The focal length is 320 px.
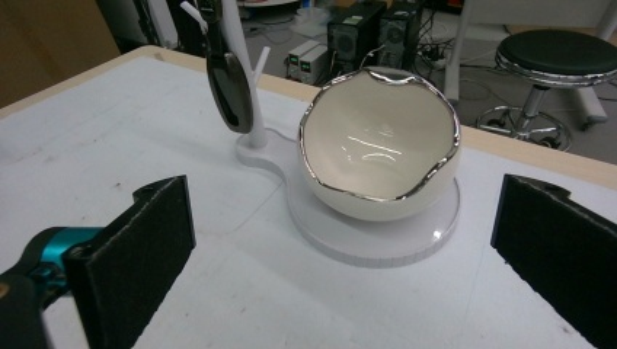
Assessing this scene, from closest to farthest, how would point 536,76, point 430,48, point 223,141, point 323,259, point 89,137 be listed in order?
point 323,259
point 223,141
point 89,137
point 536,76
point 430,48

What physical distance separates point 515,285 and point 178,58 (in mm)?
670

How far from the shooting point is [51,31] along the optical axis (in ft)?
5.01

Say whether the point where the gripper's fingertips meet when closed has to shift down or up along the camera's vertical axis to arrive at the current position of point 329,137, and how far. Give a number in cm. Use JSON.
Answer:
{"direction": "up", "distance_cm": 4.1}

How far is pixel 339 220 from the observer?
0.29 meters

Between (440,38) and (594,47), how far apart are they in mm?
1211

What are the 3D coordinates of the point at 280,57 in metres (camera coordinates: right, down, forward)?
(-0.192, -0.804, 2.176)

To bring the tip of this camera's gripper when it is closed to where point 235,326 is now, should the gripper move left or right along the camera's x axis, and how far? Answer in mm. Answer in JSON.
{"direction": "left", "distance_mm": 64}

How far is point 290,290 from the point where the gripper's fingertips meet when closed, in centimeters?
17.2

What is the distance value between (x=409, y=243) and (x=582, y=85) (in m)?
1.00

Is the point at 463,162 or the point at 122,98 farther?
the point at 122,98

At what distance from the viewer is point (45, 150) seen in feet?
1.38

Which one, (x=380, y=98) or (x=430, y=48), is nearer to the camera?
(x=380, y=98)

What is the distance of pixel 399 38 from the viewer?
5.431ft

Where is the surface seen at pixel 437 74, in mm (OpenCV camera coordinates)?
(763, -586, 1861)

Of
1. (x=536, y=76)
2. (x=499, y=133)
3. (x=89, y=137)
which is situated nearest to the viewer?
(x=89, y=137)

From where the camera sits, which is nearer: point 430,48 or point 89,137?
point 89,137

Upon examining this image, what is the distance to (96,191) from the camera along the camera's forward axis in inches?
13.97

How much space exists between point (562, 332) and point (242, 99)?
1.041 feet

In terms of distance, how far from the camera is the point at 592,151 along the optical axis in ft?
4.37

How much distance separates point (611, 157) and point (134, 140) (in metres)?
1.73

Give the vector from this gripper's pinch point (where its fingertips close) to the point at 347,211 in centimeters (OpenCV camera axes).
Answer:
(2.3, 2.4, 14.4)

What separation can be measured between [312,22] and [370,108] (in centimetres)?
253.0

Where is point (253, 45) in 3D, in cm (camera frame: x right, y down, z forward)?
(-40.4, -95.8, 235.5)

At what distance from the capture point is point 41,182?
0.37 m

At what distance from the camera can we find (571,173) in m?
0.34

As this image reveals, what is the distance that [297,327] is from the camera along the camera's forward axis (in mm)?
237
